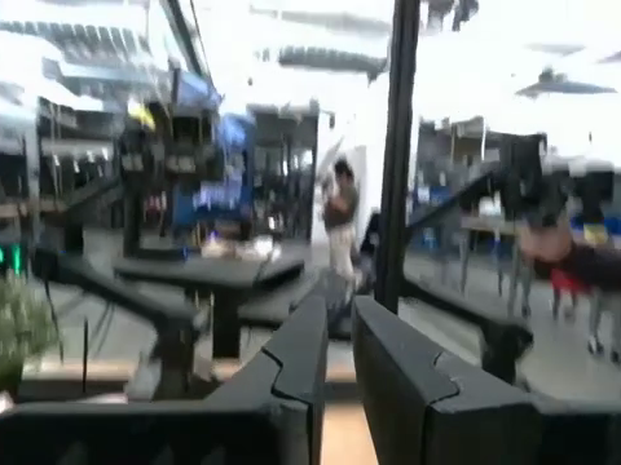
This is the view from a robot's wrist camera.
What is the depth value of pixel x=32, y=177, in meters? 4.81
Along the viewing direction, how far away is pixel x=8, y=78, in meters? 4.53
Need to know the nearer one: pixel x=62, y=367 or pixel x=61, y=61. pixel x=62, y=367
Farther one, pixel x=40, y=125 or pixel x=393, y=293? pixel x=40, y=125
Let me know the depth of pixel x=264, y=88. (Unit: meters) 4.88
